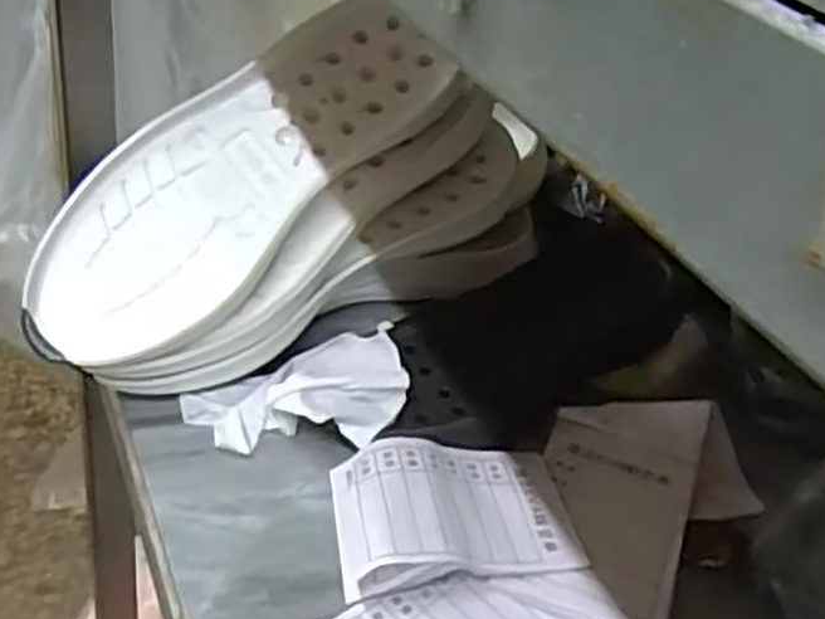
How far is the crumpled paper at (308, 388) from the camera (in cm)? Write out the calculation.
Edge pixels: (184, 423), (394, 343)
True size: about 12.9 cm
Size in pixels = sqrt((394 - 184)^2 + (423 - 343)^2) = 225 px
Focal length: about 960 px
Distance from the camera = focal length * true size / size in pixels = 960 * 12.9 / 225 = 55.0 cm
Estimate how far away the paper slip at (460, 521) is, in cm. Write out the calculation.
Edge pixels: (335, 526), (558, 491)
True size: about 11.6 cm
Size in pixels = sqrt((558 - 335)^2 + (526 - 491)^2) = 226 px
Distance from the camera = focal length * true size / size in pixels = 960 * 11.6 / 226 = 49.3 cm
